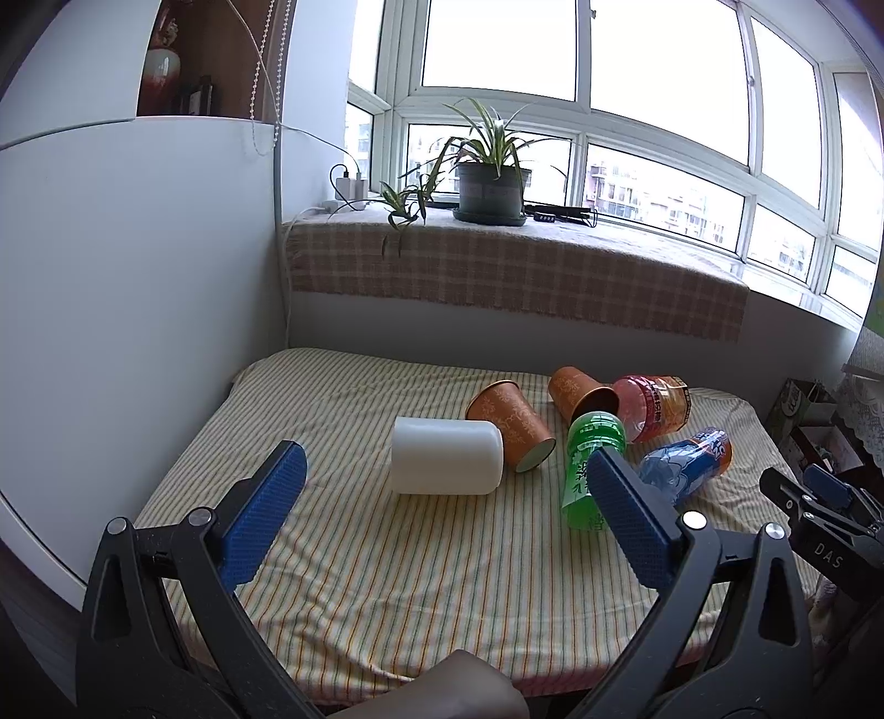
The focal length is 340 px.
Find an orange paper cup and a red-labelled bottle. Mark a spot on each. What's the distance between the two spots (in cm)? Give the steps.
Orange paper cup: pixel (511, 418), depth ≈ 33.1 cm
Red-labelled bottle: pixel (655, 407), depth ≈ 32.9 cm
Offset across the image ≈ 17.3 cm
Depth offset = 33.1 − 32.9 = 0.2 cm
Straight-line distance = √(offset across the image² + depth offset²) = √(17.3² + 0.2²) = 17.3 cm
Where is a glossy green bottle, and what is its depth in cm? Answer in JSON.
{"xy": [577, 479], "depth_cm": 27.4}
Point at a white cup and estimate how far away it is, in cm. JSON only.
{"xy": [446, 463], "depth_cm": 27.6}
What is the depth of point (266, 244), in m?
0.54
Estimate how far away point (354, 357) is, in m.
0.53
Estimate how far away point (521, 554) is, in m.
0.25
